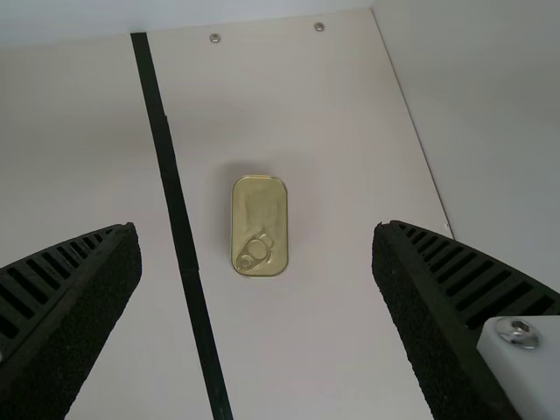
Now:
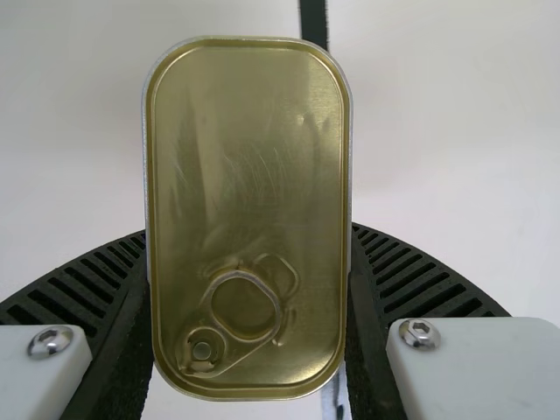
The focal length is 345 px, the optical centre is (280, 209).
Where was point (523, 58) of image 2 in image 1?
[299, 147]
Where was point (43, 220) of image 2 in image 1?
out of view
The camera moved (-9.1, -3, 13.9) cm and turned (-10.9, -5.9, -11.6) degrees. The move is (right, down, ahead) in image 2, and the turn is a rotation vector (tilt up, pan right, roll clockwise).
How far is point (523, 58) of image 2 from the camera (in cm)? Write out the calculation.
Same point in image 1: (299, 147)
Lens distortion: small
Without the rotation = (299, 147) rotated by (10.9, 5.9, 11.6) degrees = (357, 84)
Disparity in x = 357 − 523 = -166 px
Pixels from centre = 357 − 280 = 77 px
Depth = (focal length × move right − pixels from centre × move ahead) / disparity = (345 × (-9.1) − 77 × 13.9) / (-166) = (-3139.5 − 1070.3) / (-166) = -4209.8 / (-166) = 25.4 cm
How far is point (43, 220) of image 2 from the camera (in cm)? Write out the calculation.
Same point in image 1: out of view, so can't triangulate
Depth by eye ≈ 21.6 cm
